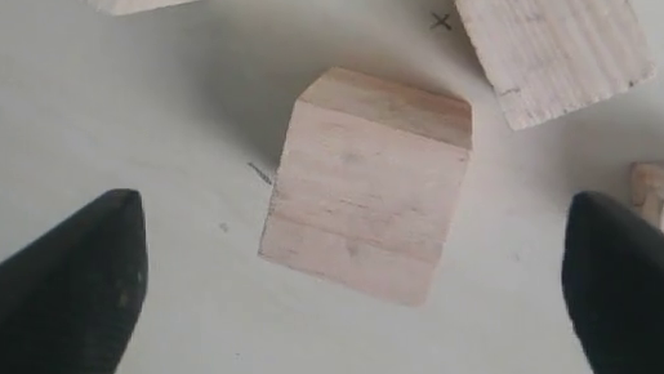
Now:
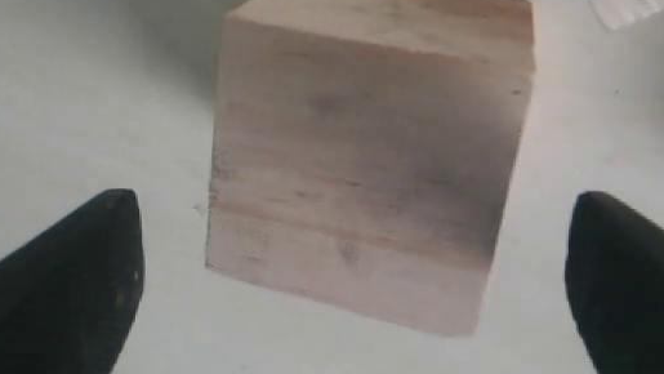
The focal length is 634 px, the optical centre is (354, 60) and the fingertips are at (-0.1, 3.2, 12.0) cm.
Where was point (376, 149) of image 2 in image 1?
[377, 186]
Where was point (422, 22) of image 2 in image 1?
[408, 113]
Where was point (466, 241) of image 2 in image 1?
[425, 246]
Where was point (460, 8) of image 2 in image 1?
[429, 106]
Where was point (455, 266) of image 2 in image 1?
[417, 260]
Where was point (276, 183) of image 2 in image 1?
[314, 203]
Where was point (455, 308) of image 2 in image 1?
[414, 287]
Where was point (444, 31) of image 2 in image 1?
[422, 120]
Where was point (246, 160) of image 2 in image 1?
[297, 187]
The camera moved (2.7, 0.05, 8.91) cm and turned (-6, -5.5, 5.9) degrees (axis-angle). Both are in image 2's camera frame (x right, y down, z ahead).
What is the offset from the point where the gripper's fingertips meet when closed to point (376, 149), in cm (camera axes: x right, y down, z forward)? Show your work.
Match in image 1: (377, 186)
Lens distortion: small
Without the rotation = (377, 186) rotated by (6, 5.5, -5.9) degrees = (447, 113)
Disparity in x = 447 - 376 = 71 px
Pixels from centre = 447 - 354 = 93 px
Depth = (focal length * move right - pixels from centre * move ahead) / disparity = (634 * 2.7 - 93 * 8.91) / 71 = (1711.8 - 828.63) / 71 = 883.17 / 71 = 12.4 cm
Right of the camera = (x - centre x) * depth / focal length = (376 - 354) * 12.4 / 634 = 0.4 cm
Down from the camera = (y - centre y) * depth / focal length = (149 - 60) * 12.4 / 634 = 1.7 cm
From the fingertips = (right, down, depth) - fingertips = (0.4, 1.7, 12.4) - (-0.1, 3.2, 12.0) = (0.5, -1.5, 0.4) cm
Between the fingers? maybe
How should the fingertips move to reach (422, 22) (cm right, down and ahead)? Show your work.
Match in image 1: (408, 113)
Lens distortion: small
Without the rotation = (408, 113) rotated by (6, 5.5, -5.9) degrees = (472, 38)
Disparity in x = 472 - 422 = 50 px
Pixels from centre = 472 - 354 = 118 px
Depth = (focal length * move right - pixels from centre * move ahead) / disparity = (634 * 2.7 - 118 * 8.91) / 50 = (1711.8 - 1051.38) / 50 = 660.42 / 50 = 13.2 cm
Right of the camera = (x - centre x) * depth / focal length = (422 - 354) * 13.2 / 634 = 1.4 cm
Down from the camera = (y - centre y) * depth / focal length = (22 - 60) * 13.2 / 634 = -0.8 cm
From the fingertips = (right, down, depth) - fingertips = (1.4, -0.8, 13.2) - (-0.1, 3.2, 12.0) = (1.5, -4.0, 1.2) cm
Between the fingers? no
